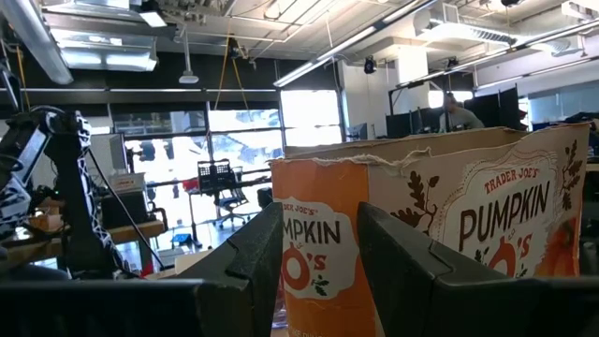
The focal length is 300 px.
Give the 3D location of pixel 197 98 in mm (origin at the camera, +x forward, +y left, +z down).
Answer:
(4429, 1454, -1008)

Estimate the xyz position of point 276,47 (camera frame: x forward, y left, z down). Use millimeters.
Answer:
(4524, 304, -1794)

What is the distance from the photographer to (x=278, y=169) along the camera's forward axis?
0.12 metres

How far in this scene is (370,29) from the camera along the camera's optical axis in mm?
3822

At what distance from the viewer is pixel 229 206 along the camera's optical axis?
3.47 metres

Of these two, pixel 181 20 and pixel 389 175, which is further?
pixel 181 20

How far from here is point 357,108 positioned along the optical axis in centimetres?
490.4

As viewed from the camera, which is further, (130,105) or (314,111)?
(314,111)

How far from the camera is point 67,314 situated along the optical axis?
36 millimetres

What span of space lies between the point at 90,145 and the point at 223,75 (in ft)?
13.95

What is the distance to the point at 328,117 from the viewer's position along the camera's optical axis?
5014 millimetres

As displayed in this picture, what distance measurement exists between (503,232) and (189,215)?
3791mm

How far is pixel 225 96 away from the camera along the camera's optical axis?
457.7 cm

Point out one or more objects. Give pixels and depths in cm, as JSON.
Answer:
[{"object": "cereal box", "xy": [322, 225], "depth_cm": 11.1}]

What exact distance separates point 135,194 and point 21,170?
43.68 inches

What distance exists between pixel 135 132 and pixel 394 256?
15.241 ft

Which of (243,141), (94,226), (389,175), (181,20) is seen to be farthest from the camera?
(243,141)

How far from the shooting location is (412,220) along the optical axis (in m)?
0.12
